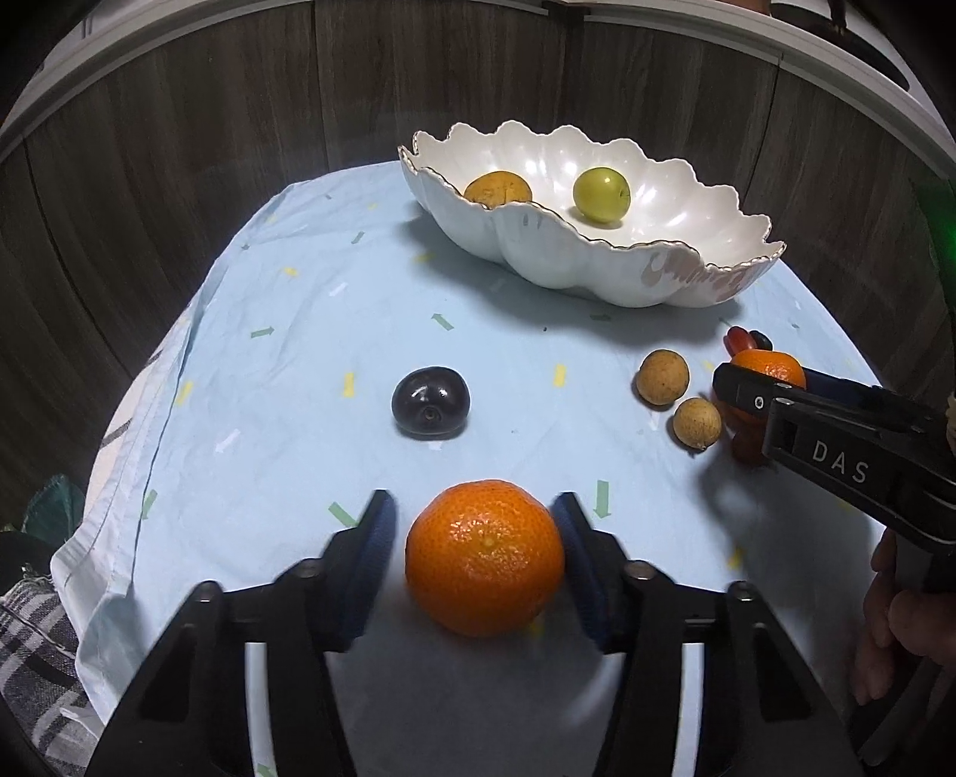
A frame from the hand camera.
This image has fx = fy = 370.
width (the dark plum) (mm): 29
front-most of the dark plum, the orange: orange
